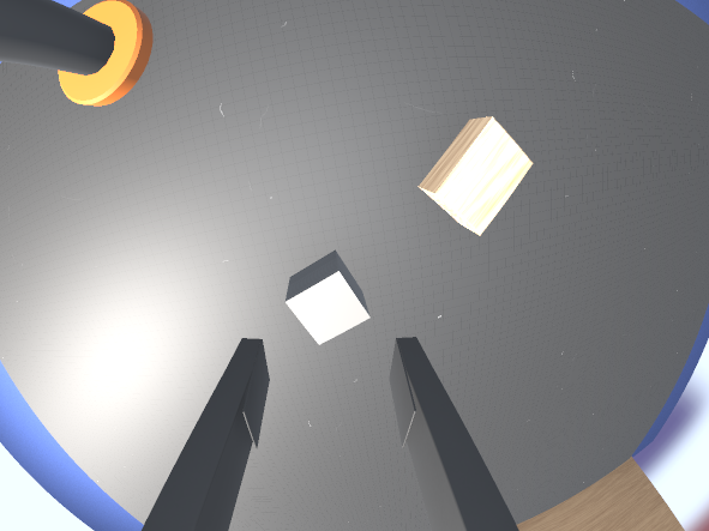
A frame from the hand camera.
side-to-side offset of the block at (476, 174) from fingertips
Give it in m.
0.095 m right

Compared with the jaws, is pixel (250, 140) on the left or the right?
left

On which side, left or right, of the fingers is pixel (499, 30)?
right

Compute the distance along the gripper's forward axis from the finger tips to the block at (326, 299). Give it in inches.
about 3.2 in

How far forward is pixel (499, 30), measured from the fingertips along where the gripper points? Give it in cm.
about 14.9 cm

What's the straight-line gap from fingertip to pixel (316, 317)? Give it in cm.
about 8.9 cm

